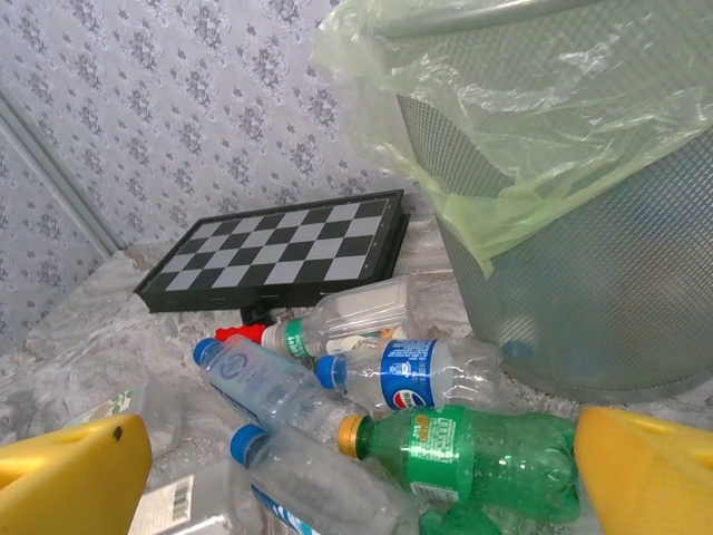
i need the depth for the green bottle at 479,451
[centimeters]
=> 26.1 cm
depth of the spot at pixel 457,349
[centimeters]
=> 32.7 cm
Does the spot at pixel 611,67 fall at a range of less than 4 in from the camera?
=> No
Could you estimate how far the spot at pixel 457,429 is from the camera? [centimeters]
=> 27.2 cm
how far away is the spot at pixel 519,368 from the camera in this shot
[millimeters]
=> 342 mm
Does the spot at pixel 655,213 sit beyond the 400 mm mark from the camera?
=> No
